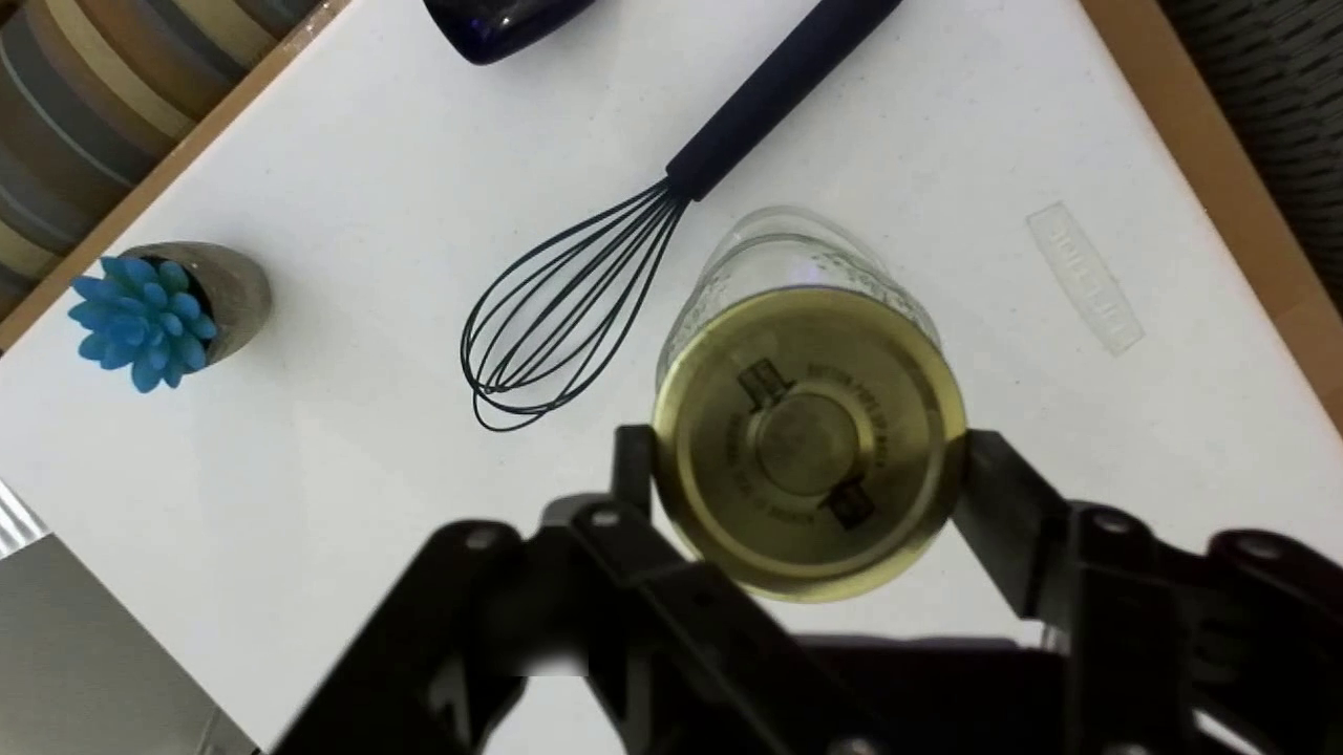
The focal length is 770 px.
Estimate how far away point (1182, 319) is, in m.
0.345
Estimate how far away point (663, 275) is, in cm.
37.3
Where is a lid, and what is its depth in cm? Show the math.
Location: (809, 412)
Opposite edges: (809, 287), (809, 600)
Apparent size = 600 - 287 = 313 px
True size: about 6.2 cm
Depth = focal length * true size / apparent size = 770 * 6.2 / 313 = 15.3 cm
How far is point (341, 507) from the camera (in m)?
0.439
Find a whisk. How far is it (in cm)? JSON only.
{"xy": [552, 316], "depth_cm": 38.6}
